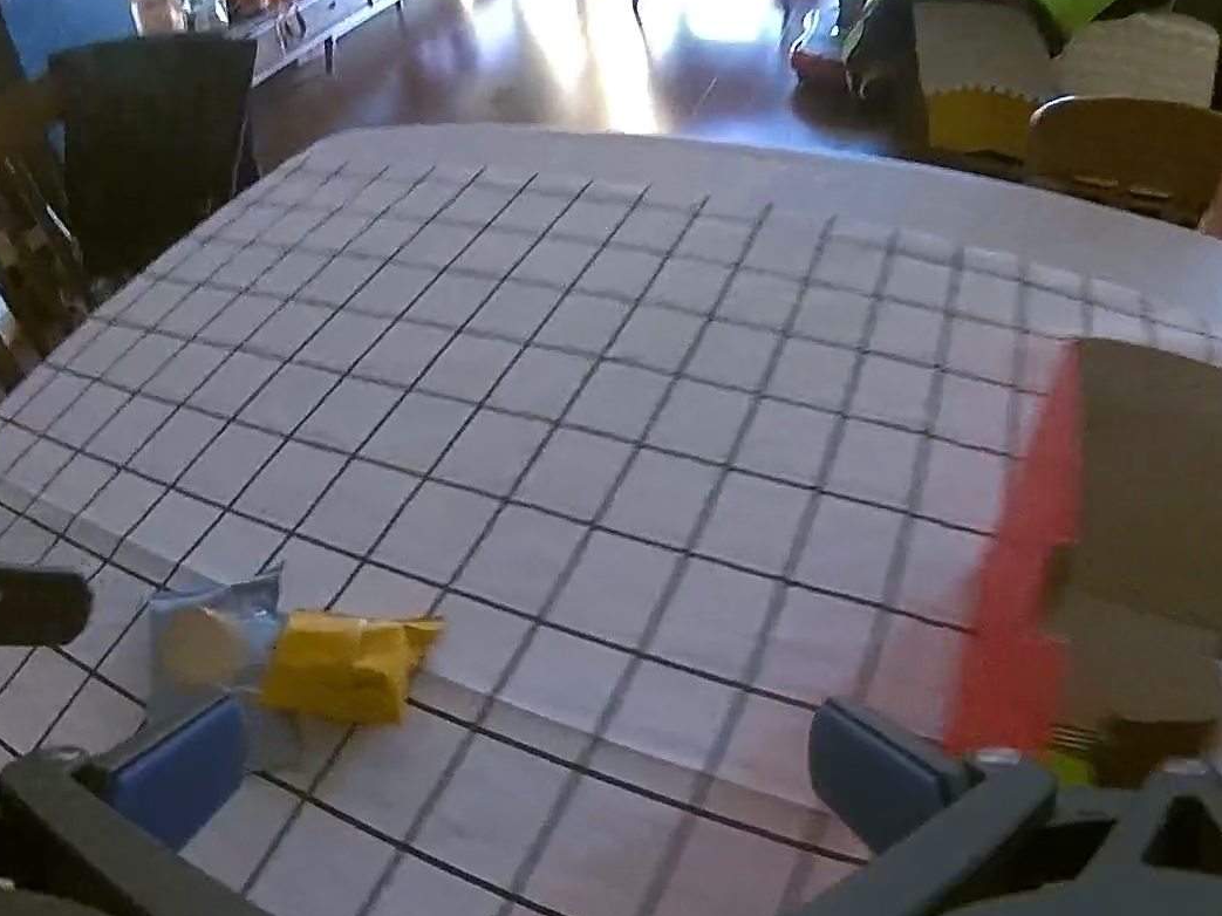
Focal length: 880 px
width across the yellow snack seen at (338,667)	4 centimetres
